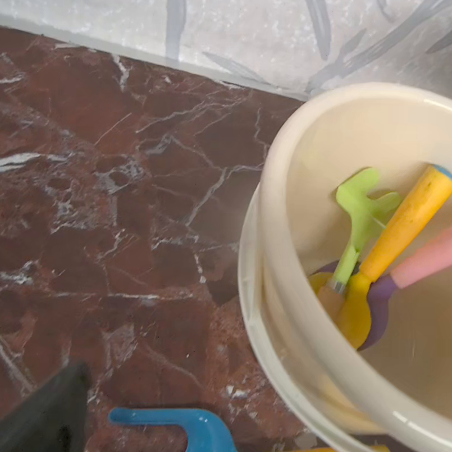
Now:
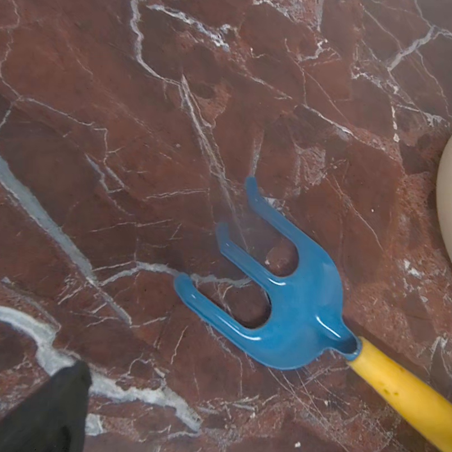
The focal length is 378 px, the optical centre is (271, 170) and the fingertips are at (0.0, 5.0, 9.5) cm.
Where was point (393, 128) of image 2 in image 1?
[198, 273]
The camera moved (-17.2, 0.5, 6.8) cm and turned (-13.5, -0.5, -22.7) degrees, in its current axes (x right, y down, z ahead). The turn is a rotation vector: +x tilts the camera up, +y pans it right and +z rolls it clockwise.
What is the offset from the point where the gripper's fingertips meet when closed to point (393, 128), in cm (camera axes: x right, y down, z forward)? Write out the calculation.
Same point in image 1: (198, 273)
Lens distortion: small
Without the rotation = (198, 273) rotated by (13.5, 0.5, 22.7) degrees = (187, 150)
Disparity in x = 187 − 393 = -206 px
Pixels from centre = 187 − 271 = -84 px
Depth = (focal length × move right − pixels from centre × move ahead) / disparity = (378 × (-17.2) − (-84) × 6.8) / (-206) = (-6501.6 − (-571.2)) / (-206) = -5930.4 / (-206) = 28.8 cm
Right of the camera ≈ 9.3 cm
Down from the camera ≈ -3.0 cm
Offset = (right, down, depth) − fingertips = (9.3, -3.0, 28.8) − (0.0, 5.0, 9.5) = (9.3, -8.0, 19.3) cm
Would closing now pinch that exact spot? no
